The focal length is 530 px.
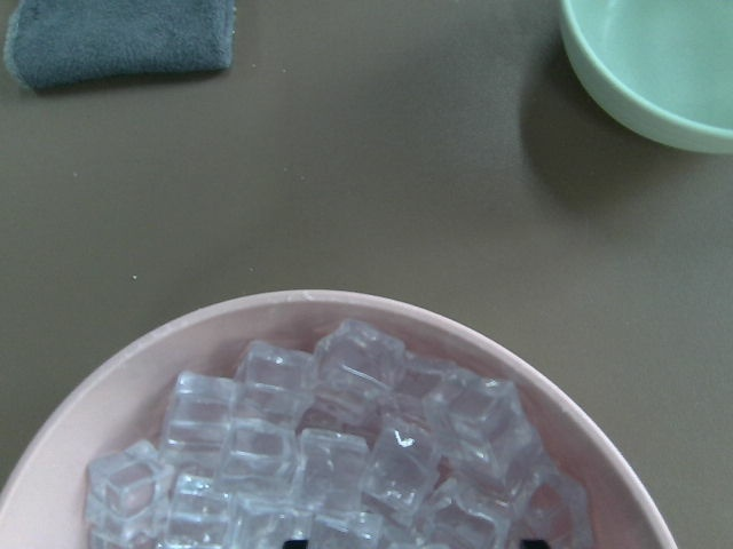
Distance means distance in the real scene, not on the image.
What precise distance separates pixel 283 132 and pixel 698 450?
0.774ft

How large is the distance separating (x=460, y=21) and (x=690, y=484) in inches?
9.21

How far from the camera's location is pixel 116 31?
0.276m

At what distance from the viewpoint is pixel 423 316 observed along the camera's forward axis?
14.8cm

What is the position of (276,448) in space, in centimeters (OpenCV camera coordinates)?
(-3.1, 6.0, 17.9)

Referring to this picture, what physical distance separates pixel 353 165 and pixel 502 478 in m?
0.160

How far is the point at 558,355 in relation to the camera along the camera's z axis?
0.232 metres

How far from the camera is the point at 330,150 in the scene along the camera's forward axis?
0.263 metres

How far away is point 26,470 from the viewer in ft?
0.514

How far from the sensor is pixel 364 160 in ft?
0.852

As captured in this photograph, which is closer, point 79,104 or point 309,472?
point 309,472

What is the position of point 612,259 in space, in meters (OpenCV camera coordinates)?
(0.108, -0.006, 0.235)

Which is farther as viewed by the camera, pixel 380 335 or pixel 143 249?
pixel 143 249

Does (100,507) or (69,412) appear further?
(100,507)

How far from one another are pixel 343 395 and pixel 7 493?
104mm

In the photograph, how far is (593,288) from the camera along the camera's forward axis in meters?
0.234

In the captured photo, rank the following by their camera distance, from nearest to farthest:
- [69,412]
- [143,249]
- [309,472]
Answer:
[69,412], [309,472], [143,249]

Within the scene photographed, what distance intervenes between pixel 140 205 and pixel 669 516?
0.283m

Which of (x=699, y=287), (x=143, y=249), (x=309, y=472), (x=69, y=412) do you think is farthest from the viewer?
(x=143, y=249)

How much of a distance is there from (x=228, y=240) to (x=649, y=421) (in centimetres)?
20.8

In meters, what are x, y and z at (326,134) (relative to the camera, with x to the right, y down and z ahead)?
(-0.020, -0.069, 0.265)

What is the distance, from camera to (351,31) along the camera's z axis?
0.892ft

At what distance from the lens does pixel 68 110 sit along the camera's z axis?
0.290 meters
